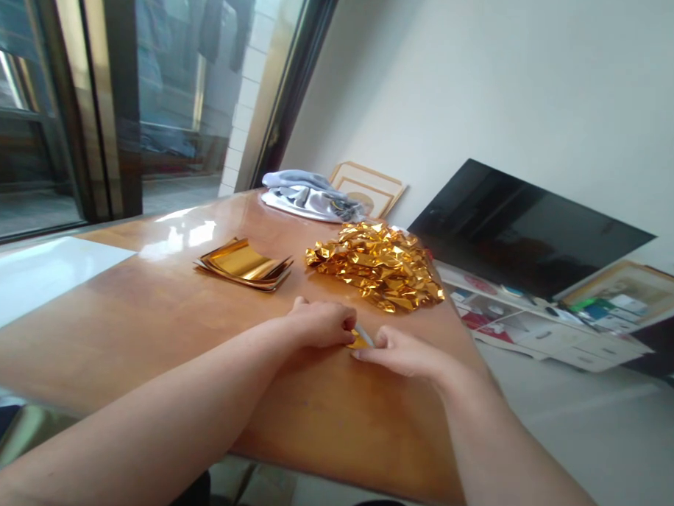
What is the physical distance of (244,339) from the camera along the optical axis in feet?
0.770

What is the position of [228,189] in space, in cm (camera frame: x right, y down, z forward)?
(-68.7, -52.3, 150.6)

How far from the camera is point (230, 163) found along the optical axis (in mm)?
1408

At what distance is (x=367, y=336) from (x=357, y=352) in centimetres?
6.6

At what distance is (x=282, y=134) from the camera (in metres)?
1.278

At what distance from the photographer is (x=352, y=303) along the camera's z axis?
0.492 m

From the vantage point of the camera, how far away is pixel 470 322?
1746 millimetres

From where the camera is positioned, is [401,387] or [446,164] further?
[446,164]

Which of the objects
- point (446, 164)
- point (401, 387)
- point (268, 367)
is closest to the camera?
point (268, 367)

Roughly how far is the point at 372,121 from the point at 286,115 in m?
0.496

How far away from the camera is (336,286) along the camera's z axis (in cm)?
53.4

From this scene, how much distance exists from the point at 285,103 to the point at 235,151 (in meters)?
0.421

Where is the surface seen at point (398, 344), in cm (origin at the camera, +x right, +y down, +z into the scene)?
(8.4, 16.8, 31.4)

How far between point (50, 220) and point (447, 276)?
2368 millimetres

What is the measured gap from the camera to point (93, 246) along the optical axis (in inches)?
15.75

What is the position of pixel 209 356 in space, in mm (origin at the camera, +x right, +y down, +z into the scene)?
(-119, 129, 209)

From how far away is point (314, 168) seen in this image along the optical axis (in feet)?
5.420

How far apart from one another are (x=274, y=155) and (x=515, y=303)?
195.7cm

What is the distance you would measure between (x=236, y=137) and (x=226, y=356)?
5.035 ft

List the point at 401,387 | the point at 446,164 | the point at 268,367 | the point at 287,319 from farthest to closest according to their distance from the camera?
1. the point at 446,164
2. the point at 401,387
3. the point at 287,319
4. the point at 268,367

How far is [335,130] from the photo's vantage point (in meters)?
1.481

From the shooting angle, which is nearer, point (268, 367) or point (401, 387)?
point (268, 367)
